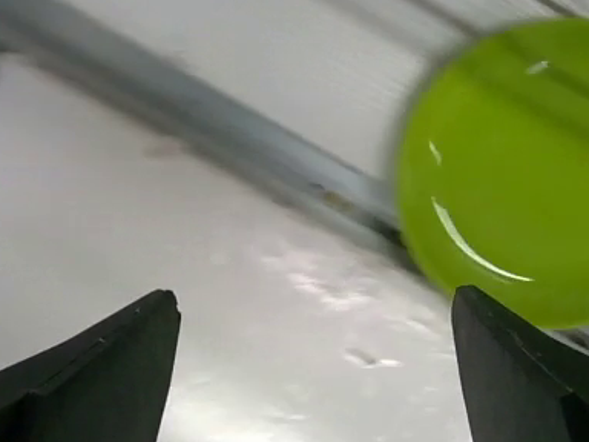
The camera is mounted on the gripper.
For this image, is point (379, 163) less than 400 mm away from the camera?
yep
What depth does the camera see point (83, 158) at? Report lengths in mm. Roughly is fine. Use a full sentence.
The estimated depth of point (83, 158) from the camera is 300 mm.
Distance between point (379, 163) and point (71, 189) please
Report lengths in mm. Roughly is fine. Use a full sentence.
The direct distance between point (379, 163) and point (71, 189) works out to 152 mm.
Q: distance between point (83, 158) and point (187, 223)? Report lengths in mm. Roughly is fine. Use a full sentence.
In the real scene, point (83, 158) and point (187, 223) are separated by 58 mm, point to point.
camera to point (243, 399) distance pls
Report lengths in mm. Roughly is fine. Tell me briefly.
The depth at point (243, 399) is 347 mm.
